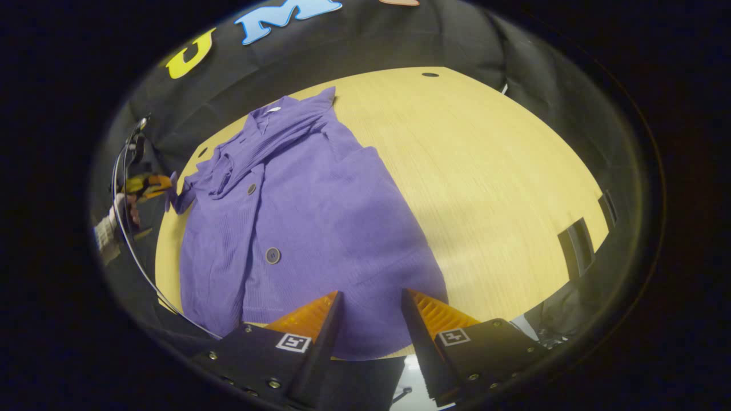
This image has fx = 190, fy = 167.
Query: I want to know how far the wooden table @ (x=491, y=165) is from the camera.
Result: 185 mm
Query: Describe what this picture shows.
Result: A purple garment with dark buttons lies on a light wooden table in front of a gripper, with dark fabric and colourful letters behind it.
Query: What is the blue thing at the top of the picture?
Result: It is a blue letter M.
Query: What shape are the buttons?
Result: The buttons are round.
